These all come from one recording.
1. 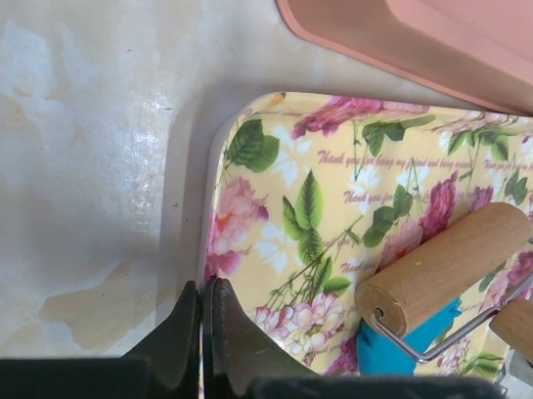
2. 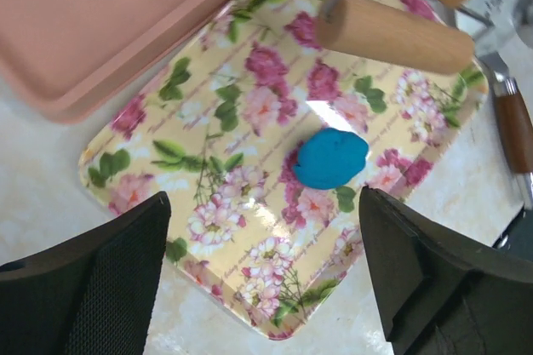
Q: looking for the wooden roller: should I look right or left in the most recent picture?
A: right
